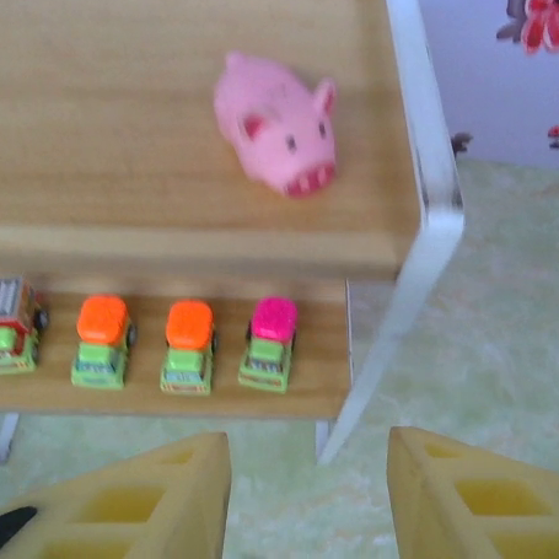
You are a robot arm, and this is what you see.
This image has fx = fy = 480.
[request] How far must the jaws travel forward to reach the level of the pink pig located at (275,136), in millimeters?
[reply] About 73 mm, forward only.
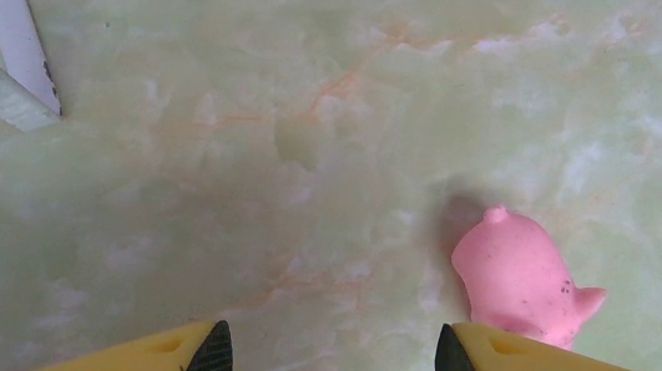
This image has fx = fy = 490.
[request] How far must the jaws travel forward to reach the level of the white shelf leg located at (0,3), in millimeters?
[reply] About 97 mm, forward only.
